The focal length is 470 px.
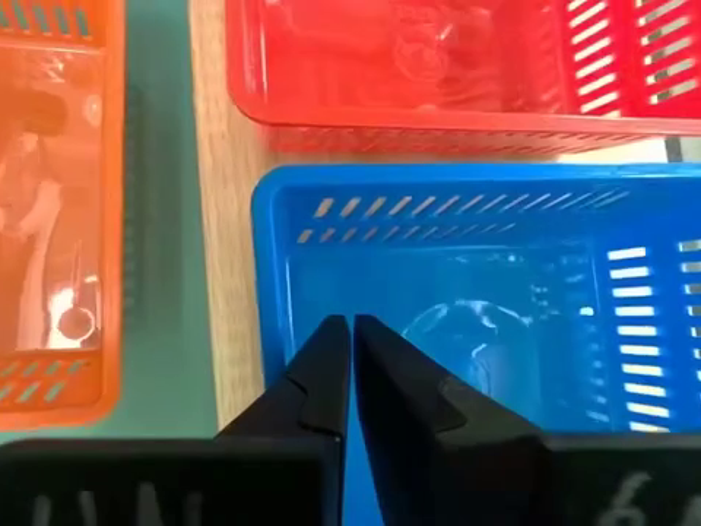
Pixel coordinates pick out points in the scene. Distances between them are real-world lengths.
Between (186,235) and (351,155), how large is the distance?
0.07 meters

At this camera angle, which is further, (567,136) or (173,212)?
(173,212)

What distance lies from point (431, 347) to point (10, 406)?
0.450 ft

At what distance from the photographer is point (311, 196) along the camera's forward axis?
117 millimetres

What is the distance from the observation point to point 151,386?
178mm

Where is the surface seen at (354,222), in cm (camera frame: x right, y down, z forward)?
(0.1, -1.2, 14.7)

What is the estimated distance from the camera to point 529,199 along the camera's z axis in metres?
0.14

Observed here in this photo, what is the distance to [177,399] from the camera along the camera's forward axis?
0.18 meters

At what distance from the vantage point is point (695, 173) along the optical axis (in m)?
0.14

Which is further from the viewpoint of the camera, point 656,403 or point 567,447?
point 656,403

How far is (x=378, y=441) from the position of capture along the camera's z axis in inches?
3.27

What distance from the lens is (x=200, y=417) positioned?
183 millimetres

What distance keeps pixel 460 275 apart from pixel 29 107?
18.0 cm

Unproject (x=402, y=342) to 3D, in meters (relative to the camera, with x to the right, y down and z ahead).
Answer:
(0.009, 0.015, 0.090)

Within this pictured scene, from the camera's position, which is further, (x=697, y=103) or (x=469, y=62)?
(x=469, y=62)

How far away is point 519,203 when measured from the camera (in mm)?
146

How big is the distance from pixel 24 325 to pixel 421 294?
0.15m

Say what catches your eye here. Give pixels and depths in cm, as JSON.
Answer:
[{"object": "blue basket", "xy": [510, 306], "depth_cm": 19.5}, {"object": "wooden shelf", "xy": [222, 219], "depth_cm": 15.3}, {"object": "red basket", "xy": [479, 59], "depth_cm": 21.6}]
